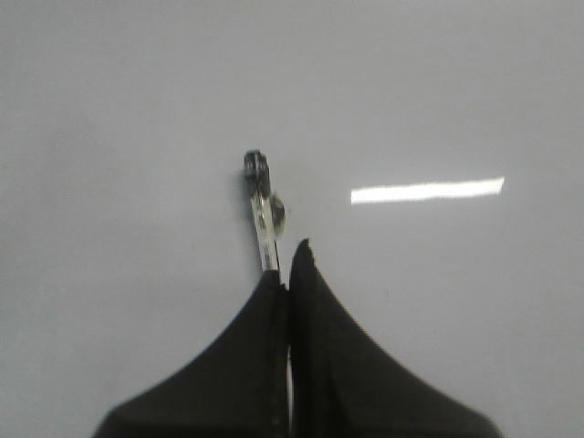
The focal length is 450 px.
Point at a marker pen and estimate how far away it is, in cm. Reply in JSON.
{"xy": [264, 212], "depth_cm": 38.1}
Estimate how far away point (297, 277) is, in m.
0.115
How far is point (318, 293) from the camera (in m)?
0.104
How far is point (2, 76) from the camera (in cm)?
42.5
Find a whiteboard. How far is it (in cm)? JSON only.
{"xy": [128, 119], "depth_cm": 41.5}
